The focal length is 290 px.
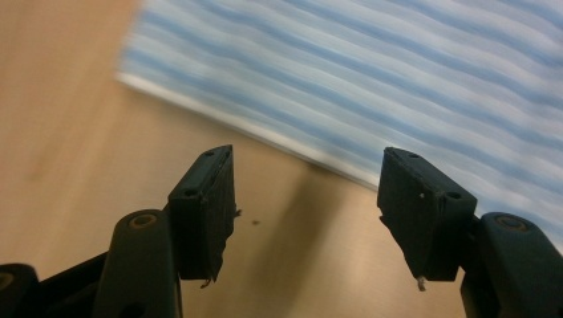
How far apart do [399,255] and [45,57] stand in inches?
8.47

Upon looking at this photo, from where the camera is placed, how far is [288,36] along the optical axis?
5.81 inches

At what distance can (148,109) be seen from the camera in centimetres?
15.2

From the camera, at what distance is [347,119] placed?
146mm

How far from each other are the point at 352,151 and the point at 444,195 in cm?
7.8

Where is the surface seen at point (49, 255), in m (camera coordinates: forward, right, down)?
(0.156, -0.126, 0.052)

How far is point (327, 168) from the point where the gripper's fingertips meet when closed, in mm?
37

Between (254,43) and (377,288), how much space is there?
141 millimetres

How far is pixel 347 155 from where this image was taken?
0.146 metres

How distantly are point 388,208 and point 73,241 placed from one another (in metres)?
0.162

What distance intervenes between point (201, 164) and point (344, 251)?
9.6 centimetres

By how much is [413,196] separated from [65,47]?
185 mm

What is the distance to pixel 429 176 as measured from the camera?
7.8cm

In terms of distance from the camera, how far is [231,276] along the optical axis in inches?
5.92

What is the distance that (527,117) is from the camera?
0.142 m

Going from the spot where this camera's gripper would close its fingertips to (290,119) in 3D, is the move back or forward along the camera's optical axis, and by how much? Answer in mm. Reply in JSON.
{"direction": "forward", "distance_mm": 34}

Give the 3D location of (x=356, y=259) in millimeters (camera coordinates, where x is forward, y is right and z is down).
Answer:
(147, 38, 51)

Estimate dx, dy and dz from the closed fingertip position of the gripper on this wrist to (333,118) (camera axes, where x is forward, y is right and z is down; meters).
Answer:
(0.033, 0.017, -0.028)

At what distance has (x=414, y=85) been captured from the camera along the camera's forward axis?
14.4 centimetres

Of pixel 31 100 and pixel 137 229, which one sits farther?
pixel 31 100

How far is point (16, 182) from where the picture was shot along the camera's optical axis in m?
0.156

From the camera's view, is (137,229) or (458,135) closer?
(137,229)

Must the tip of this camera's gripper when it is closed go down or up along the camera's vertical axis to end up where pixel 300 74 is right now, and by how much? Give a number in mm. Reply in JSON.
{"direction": "up", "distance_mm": 51}

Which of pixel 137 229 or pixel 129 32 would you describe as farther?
pixel 129 32

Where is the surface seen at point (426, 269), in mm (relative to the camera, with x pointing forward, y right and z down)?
(74, 37, 28)
